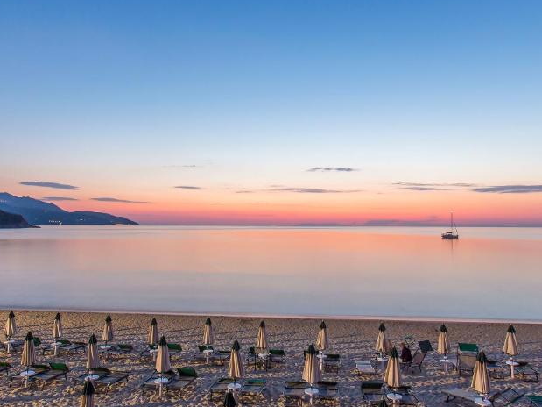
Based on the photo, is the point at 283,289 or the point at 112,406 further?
the point at 283,289

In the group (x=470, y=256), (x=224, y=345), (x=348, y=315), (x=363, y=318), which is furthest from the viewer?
(x=470, y=256)

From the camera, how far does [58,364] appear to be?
37.6 feet

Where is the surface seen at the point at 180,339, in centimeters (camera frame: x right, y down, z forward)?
(-362, 551, 1704)

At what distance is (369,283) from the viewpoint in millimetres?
43049

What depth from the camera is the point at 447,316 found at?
91.4 ft

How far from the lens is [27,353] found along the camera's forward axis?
1132cm

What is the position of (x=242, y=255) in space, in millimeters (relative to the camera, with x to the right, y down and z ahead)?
(-5135, 9779, 78374)

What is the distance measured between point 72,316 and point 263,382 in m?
14.3

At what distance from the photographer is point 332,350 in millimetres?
15693

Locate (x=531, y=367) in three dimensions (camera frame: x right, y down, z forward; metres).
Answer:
(8.06, 5.11, 13.29)

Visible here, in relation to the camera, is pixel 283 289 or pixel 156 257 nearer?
pixel 283 289

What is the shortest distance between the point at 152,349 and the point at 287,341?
5.26 meters

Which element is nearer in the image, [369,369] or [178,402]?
[178,402]

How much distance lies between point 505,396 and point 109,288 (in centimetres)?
3538

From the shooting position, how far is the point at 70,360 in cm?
1388

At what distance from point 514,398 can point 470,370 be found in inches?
96.6

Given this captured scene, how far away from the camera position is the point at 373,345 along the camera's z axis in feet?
53.0

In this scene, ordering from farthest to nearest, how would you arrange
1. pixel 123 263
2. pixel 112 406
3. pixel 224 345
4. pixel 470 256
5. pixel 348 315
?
pixel 470 256 → pixel 123 263 → pixel 348 315 → pixel 224 345 → pixel 112 406

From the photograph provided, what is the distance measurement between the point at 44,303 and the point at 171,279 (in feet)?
53.8

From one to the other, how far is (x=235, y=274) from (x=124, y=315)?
30184 millimetres

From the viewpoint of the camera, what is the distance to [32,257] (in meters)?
71.0

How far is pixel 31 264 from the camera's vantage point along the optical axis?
59.9m
